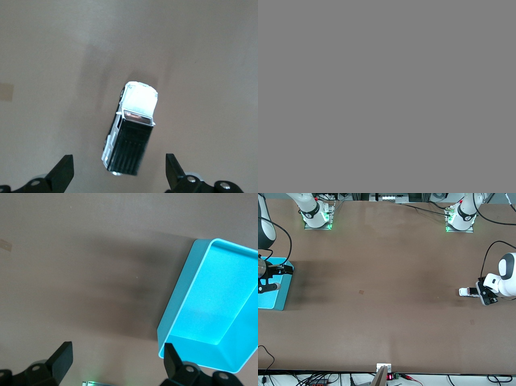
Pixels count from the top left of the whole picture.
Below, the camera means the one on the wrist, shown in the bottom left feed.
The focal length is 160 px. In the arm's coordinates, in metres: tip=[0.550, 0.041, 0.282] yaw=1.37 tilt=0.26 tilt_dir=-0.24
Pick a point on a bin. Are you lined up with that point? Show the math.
Bin: at (193, 273)
Where the gripper would land: (125, 273)
Offset right in the picture ≈ 0.149 m
Offset up in the picture ≈ 0.024 m
Picture right, in the arm's axes = (cos(yaw), sin(yaw)) = (cos(1.37), sin(1.37)) = (0.199, 0.980)
Picture up, in the arm's axes = (-sin(yaw), cos(yaw)) = (-0.980, 0.199)
Move = offset right * picture right + offset up * picture up = 0.149 * (0.199, 0.980) + 0.024 * (-0.980, 0.199) = (0.006, 0.151) m
New position = tip + move = (0.550, 0.041) + (0.006, 0.151) = (0.556, 0.192) m
Distance to move = sqrt(0.006^2 + 0.151^2) = 0.151 m
Lined up (within 0.02 m)? 0.151 >= 0.02, so no
